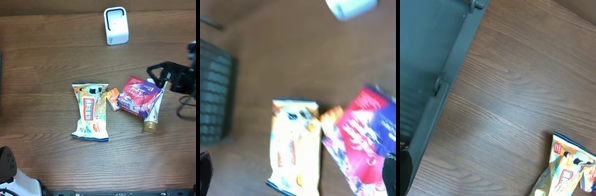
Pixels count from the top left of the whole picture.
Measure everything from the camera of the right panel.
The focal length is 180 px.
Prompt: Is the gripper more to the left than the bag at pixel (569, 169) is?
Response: yes

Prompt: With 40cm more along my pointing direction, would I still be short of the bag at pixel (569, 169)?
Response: no

